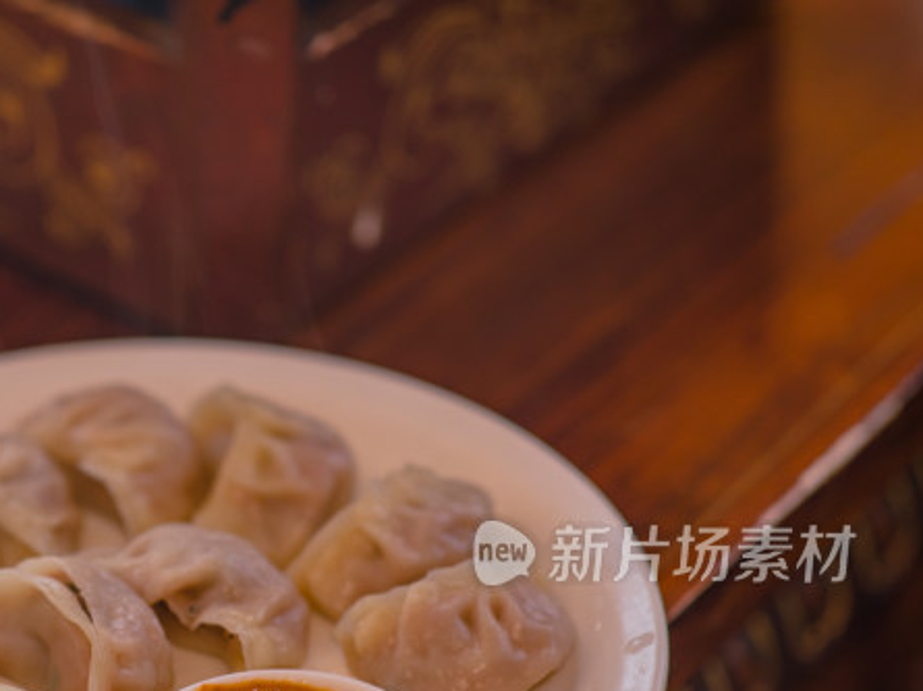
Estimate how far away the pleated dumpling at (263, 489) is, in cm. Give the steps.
Edges: (190, 414), (350, 498)
Physical size ≈ 5.0 cm
Size in pixels = √((350 - 190)² + (498 - 414)²) = 181 px
Focal length ≈ 2720 px
Distance = focal length · physical size / size in pixels = 2720 · 5.0 / 181 = 75.1 cm
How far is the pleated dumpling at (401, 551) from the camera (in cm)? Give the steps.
Edges: (293, 581), (485, 493)
Physical size ≈ 5.7 cm
Size in pixels = √((485 - 293)² + (581 - 493)²) = 211 px
Distance = focal length · physical size / size in pixels = 2720 · 5.7 / 211 = 73.5 cm
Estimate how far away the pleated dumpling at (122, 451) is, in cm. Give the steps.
Edges: (59, 396), (188, 520)
Physical size ≈ 5.0 cm
Size in pixels = √((188 - 59)² + (520 - 396)²) = 179 px
Distance = focal length · physical size / size in pixels = 2720 · 5.0 / 179 = 76.0 cm
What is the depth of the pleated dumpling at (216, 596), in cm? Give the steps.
Edges: (129, 541), (305, 657)
Physical size ≈ 5.5 cm
Size in pixels = √((305 - 129)² + (657 - 541)²) = 211 px
Distance = focal length · physical size / size in pixels = 2720 · 5.5 / 211 = 70.9 cm
